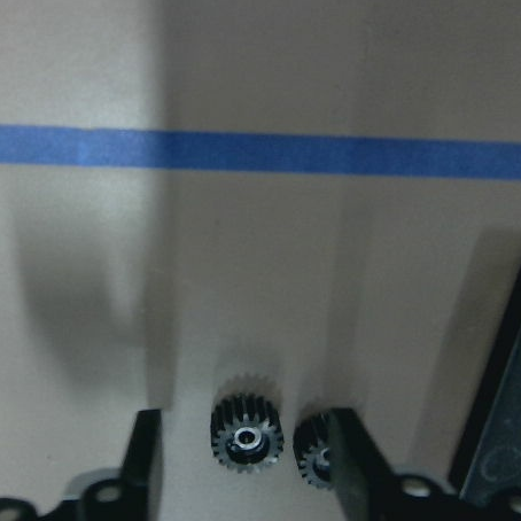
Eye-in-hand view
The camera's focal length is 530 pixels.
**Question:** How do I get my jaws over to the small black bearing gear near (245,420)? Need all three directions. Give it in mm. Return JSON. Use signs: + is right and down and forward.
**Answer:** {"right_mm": 0, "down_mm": -7, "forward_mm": -3}

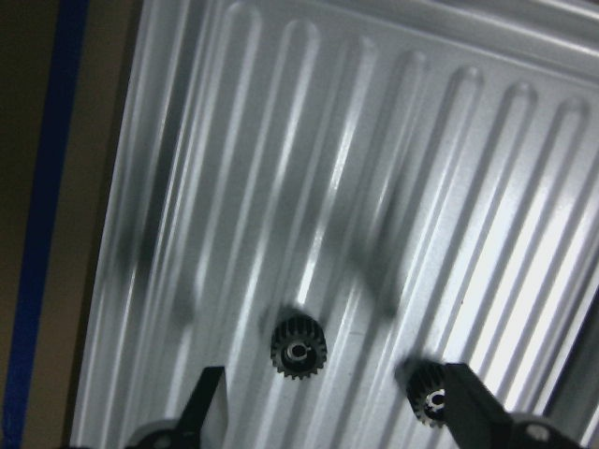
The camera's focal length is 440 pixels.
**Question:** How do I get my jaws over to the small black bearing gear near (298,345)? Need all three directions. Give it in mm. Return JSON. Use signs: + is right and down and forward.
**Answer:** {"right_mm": -13, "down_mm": -10, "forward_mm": 9}

